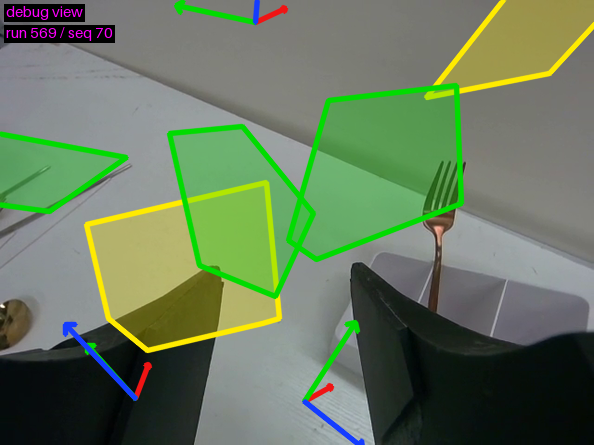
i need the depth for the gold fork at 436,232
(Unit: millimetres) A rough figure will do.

297

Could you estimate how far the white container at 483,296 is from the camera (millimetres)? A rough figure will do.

297

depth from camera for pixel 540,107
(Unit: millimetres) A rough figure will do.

326

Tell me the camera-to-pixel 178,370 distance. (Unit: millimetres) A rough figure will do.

96

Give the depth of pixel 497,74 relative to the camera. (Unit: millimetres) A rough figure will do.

322

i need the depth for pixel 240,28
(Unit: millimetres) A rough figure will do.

419

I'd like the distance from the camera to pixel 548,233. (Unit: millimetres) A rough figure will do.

432

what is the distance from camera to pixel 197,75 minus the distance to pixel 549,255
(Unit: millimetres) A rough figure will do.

106

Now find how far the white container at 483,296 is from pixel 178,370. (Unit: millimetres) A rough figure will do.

272

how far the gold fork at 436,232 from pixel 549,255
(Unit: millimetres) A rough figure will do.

213

